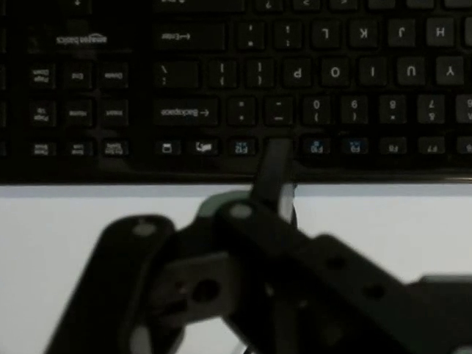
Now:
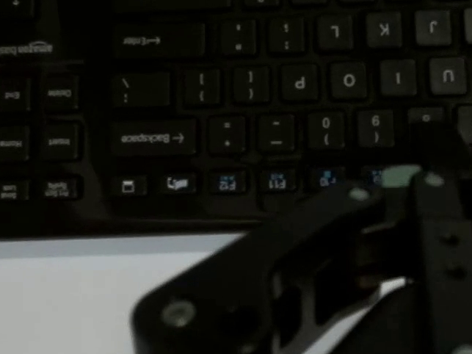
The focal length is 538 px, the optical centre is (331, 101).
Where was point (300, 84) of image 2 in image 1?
[298, 73]
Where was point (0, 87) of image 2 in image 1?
[68, 69]
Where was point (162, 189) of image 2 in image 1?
[192, 151]
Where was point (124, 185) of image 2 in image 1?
[164, 147]
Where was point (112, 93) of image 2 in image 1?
[154, 77]
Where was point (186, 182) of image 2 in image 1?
[210, 146]
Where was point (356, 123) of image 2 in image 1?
[339, 105]
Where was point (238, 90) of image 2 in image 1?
[250, 77]
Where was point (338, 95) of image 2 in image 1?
[326, 83]
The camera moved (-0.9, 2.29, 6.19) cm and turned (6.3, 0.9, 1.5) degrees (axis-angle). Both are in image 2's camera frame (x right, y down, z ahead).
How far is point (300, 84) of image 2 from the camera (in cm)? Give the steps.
Same point in image 1: (298, 73)
Lens distortion: small
Corrected for the turn = (298, 73) rotated by (-6.3, -0.9, -1.5) degrees = (290, 133)
Shift in y = 133 - 84 = 49 px
Pixels from centre = 133 - 101 = 32 px
Depth = (focal length × move down - pixels from centre × move ahead) / shift = (538 × 2.29 - 32 × 6.19) / 49 = (1232.02 - 198.08) / 49 = 1033.94 / 49 = 21.1 cm
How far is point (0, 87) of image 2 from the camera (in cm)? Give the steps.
Same point in image 1: (68, 69)
Lens distortion: small
Corrected for the turn = (68, 69) rotated by (-6.3, -0.9, -1.5) degrees = (57, 135)
Shift in x = 57 - 0 = 57 px
Pixels from centre = 57 - 331 = -274 px
Depth = (focal length × move right - pixels from centre × move ahead) / shift = (538 × (-0.9) - (-274) × 6.19) / 57 = (-484.2 - (-1696.06)) / 57 = 1211.86 / 57 = 21.3 cm
